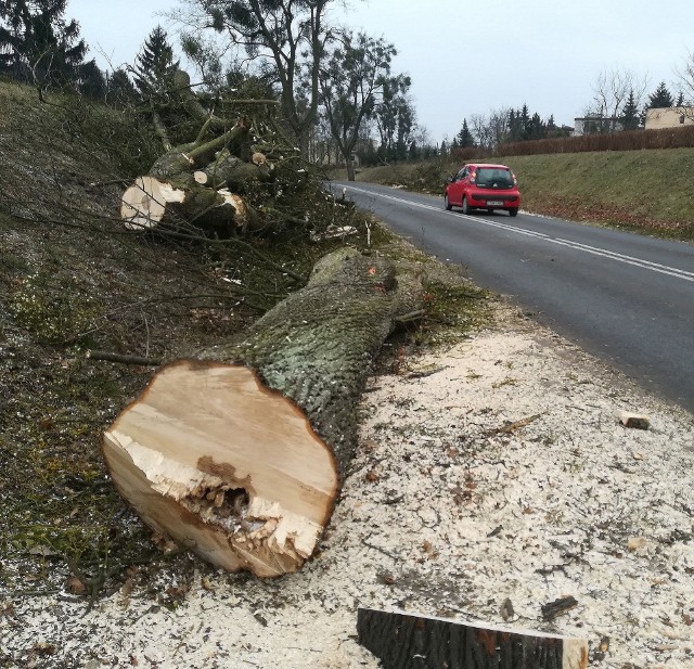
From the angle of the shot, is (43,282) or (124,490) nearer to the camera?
(124,490)

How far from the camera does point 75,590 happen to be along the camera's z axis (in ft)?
9.53

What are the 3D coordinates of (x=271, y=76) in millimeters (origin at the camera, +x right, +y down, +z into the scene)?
(-2495, -8543, 21328)

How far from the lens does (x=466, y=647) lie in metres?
2.40

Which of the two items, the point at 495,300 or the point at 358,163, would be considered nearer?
the point at 495,300

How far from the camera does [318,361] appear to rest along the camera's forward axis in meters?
3.85

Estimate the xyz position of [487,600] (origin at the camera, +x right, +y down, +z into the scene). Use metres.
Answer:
(0.63, 1.19, 2.90)

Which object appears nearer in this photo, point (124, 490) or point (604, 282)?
point (124, 490)

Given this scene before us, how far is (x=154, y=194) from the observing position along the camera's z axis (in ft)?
24.6

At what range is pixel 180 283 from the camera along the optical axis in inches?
274

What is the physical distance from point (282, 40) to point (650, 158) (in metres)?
18.7

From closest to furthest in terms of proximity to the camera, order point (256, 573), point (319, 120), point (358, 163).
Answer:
1. point (256, 573)
2. point (319, 120)
3. point (358, 163)

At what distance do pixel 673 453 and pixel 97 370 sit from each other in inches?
155

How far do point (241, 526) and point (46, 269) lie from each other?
3.73 meters

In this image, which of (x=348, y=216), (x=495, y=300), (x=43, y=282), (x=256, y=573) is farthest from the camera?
(x=348, y=216)

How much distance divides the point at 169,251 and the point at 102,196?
1.70 meters

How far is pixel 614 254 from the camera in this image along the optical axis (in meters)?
11.3

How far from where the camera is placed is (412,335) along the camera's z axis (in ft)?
20.2

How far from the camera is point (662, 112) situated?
180 feet

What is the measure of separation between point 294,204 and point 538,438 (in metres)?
7.09

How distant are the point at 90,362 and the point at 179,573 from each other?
218 centimetres

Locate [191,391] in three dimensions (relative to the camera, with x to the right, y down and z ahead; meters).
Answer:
(-0.79, 0.29, 3.27)

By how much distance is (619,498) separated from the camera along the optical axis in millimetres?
3463
